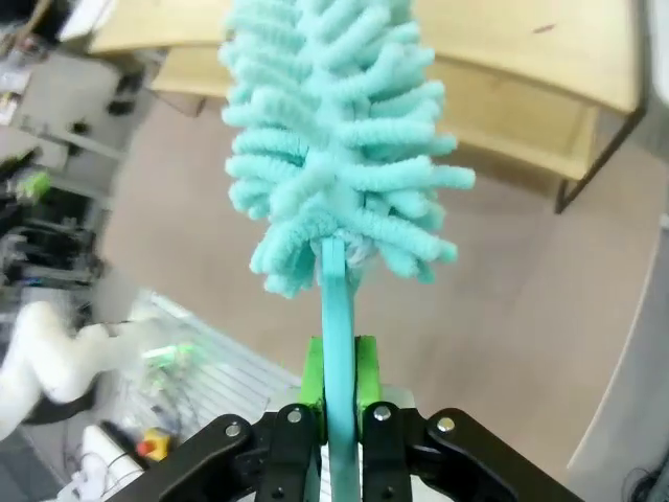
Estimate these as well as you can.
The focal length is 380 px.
Operator: How far back from the lens is the point at x=159, y=305? I need it in mm. Digits only.
Robot: 982
Operator: How far off is the point at x=162, y=473 from whoever took this picture? I need it in mm. Digits only.
Robot: 76
Operator: From the viewpoint of this shot, is the point at x=151, y=189 under 420 millimetres away?
Robot: nope
Operator: Depth to the point at x=348, y=445, please. I need it in mm. Digits only.
Robot: 107
Operator: Say whether the point at x=483, y=142 sits closer to the lens than the point at x=71, y=222 does.
Robot: yep
